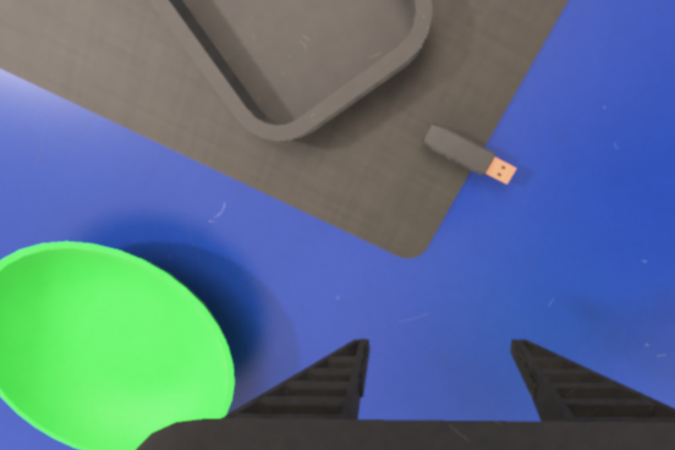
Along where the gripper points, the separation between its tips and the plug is 2.9 inches.
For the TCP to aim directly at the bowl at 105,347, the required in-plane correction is 7.1 inches left and 2.4 inches down.
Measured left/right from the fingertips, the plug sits 0.7 inches right.
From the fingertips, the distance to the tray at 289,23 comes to 5.6 inches.
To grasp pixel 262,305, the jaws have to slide left.
